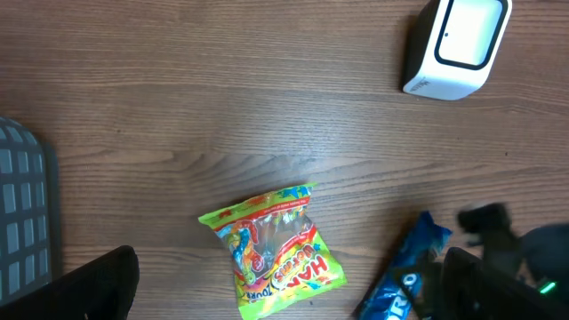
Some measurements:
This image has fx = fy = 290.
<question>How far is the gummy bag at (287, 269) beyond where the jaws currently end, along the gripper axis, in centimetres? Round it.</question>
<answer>The gummy bag at (287, 269): 18 cm.</answer>
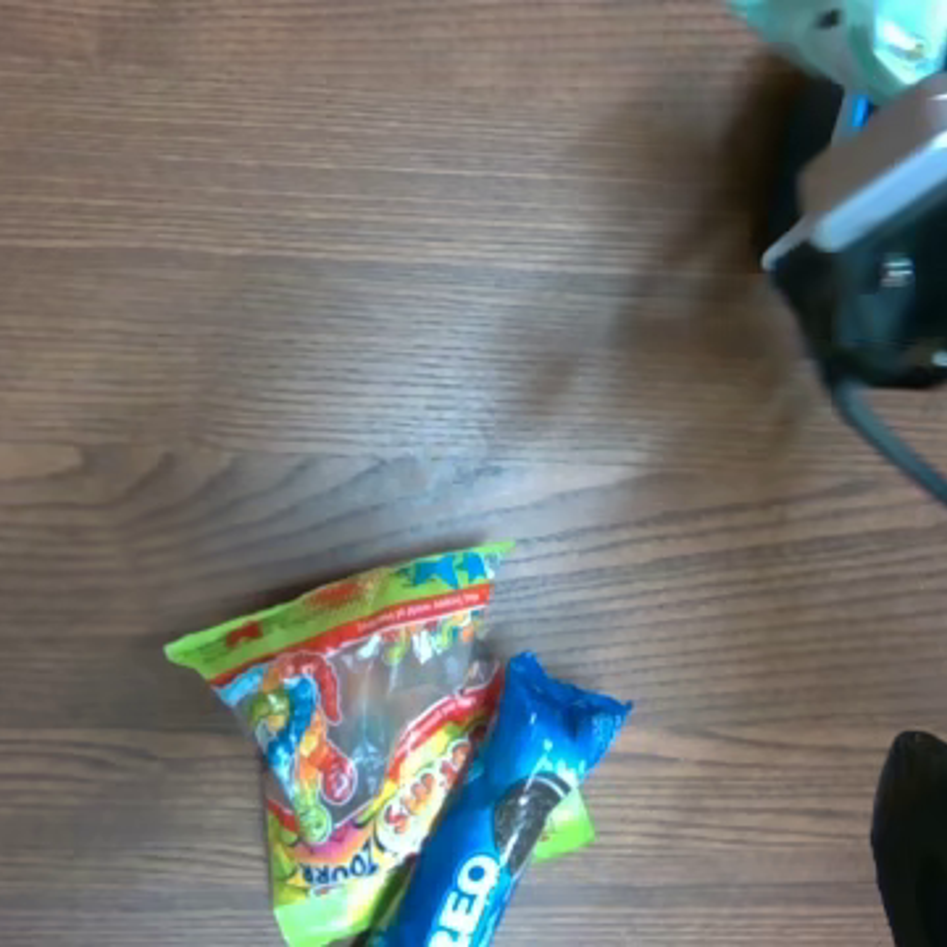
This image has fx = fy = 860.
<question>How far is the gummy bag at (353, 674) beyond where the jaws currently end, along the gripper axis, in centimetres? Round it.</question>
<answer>The gummy bag at (353, 674): 19 cm.</answer>
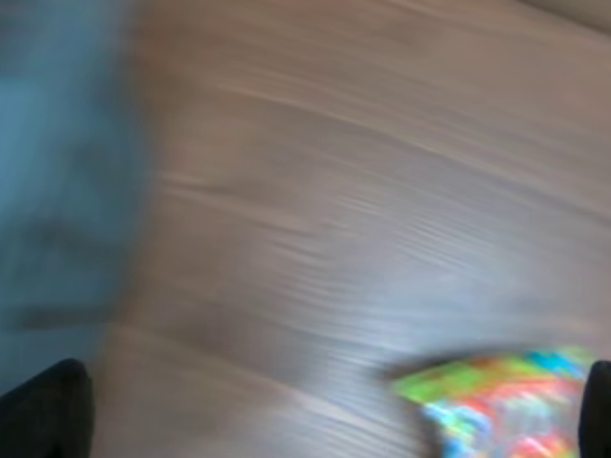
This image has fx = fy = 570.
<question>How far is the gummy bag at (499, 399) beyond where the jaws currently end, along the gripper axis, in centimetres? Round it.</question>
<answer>The gummy bag at (499, 399): 20 cm.</answer>
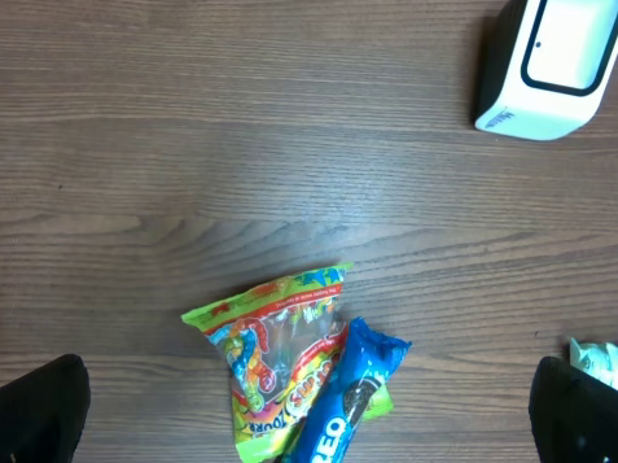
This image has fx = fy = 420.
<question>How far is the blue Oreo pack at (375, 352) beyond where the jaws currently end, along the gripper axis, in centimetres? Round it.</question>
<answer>The blue Oreo pack at (375, 352): 19 cm.</answer>
